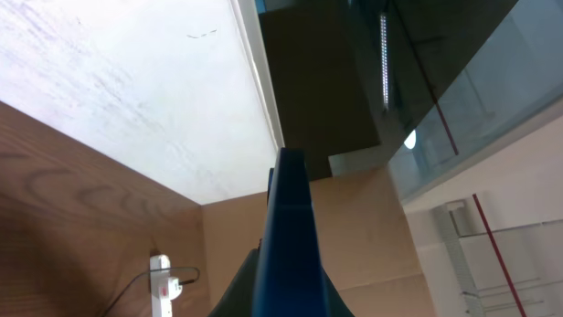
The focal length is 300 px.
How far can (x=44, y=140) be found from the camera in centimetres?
48.2

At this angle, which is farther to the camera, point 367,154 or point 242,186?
point 367,154

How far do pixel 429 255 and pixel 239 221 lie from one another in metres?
2.876

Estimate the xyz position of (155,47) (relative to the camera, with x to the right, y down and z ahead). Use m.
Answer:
(-0.160, -0.142, 0.377)

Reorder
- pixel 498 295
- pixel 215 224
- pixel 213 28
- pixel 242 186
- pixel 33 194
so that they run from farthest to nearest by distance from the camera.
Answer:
pixel 498 295
pixel 215 224
pixel 242 186
pixel 33 194
pixel 213 28

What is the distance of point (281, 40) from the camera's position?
51.7 centimetres

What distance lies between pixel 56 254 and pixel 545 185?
118.90 inches

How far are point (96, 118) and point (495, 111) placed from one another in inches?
61.64

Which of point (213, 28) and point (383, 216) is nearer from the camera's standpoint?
point (213, 28)

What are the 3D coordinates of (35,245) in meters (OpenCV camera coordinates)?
(-0.355, 0.125, 0.426)

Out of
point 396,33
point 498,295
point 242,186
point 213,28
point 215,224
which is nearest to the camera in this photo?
point 213,28

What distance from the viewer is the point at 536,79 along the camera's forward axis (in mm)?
1088

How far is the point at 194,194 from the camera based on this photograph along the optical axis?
1.038 m

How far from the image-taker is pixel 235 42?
39.8 centimetres

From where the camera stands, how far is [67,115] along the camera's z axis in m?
0.480

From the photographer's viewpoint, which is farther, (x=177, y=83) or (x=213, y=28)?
(x=177, y=83)

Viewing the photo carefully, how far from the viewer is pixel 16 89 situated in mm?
404

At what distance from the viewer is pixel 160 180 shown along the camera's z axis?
854mm

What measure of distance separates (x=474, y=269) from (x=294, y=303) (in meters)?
3.473

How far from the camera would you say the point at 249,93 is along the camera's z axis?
0.520 metres

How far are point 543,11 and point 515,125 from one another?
1.411 feet

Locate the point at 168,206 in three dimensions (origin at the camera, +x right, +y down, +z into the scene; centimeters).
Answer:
(-34.4, 14.7, 90.4)

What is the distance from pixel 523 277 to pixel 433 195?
1.139 m
